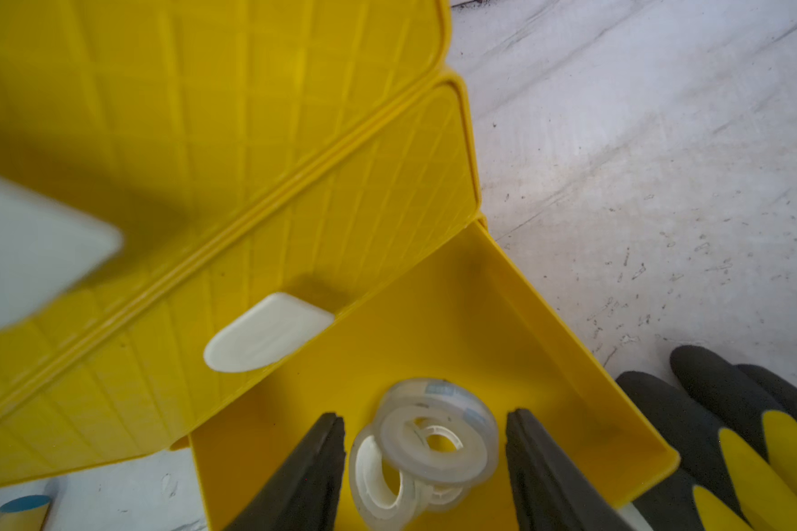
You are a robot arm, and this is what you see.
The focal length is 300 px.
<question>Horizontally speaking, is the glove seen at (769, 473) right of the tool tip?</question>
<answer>Yes</answer>
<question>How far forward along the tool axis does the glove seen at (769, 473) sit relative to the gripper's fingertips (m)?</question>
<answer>The glove seen at (769, 473): 0.012 metres.</answer>
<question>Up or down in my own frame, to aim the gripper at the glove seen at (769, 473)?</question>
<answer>Move down.</answer>
